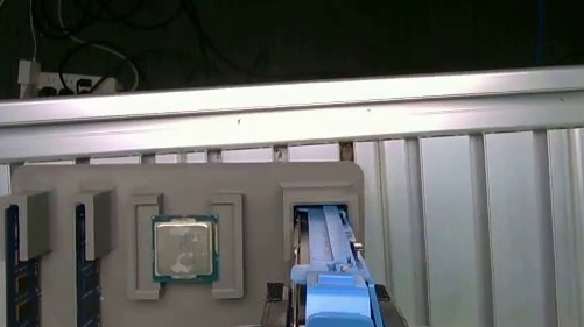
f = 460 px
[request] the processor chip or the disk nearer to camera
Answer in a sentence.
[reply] The nearer one is the disk.
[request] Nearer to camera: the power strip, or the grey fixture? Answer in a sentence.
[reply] The grey fixture is nearer the lens.
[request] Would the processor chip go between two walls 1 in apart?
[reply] no
